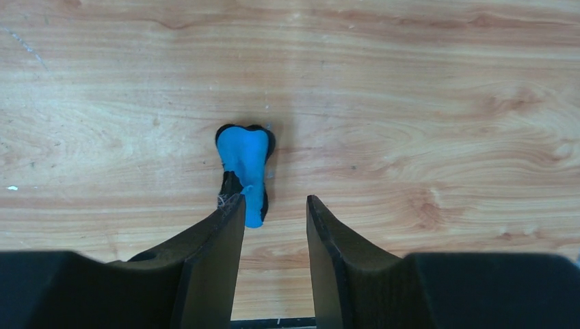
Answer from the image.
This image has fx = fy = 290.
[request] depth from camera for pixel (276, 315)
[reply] 27.3cm
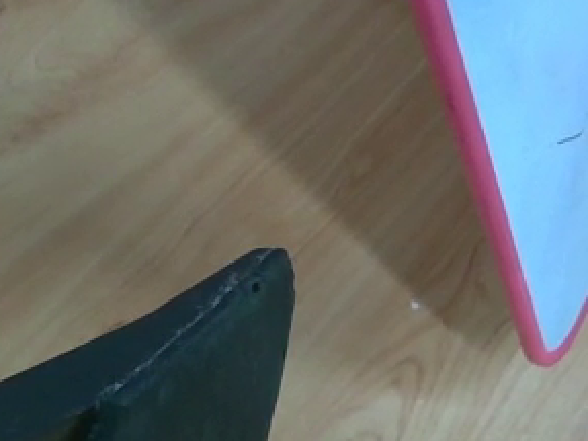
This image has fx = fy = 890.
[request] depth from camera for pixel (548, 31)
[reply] 21.1cm
